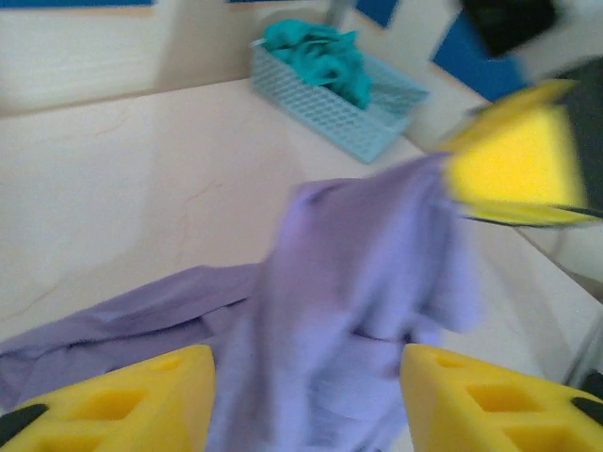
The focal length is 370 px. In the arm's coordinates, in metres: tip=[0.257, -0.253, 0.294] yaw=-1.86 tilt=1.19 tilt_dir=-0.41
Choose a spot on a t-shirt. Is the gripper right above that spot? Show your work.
T-shirt: at (358, 282)
Spot straight below the gripper: below the picture
Gap right in the picture ≈ 0.025 m
Gap up in the picture ≈ 0.040 m
Picture right, in the arm's axes = (cos(yaw), sin(yaw)) = (cos(-1.86), sin(-1.86)) = (-0.285, -0.958)
Picture up, in the arm's axes = (-sin(yaw), cos(yaw)) = (0.958, -0.285)
Move = gap right · picture right + gap up · picture up = 0.025 · (-0.285, -0.958) + 0.040 · (0.958, -0.285) = (0.031, -0.035) m
Target = tip + move = (0.257, -0.253) + (0.031, -0.035) = (0.288, -0.288) m
Length of the move = √(0.031² + (-0.035)²) = 0.047 m
Lined up (within 0.02 m)? 0.047 ≥ 0.02, so no
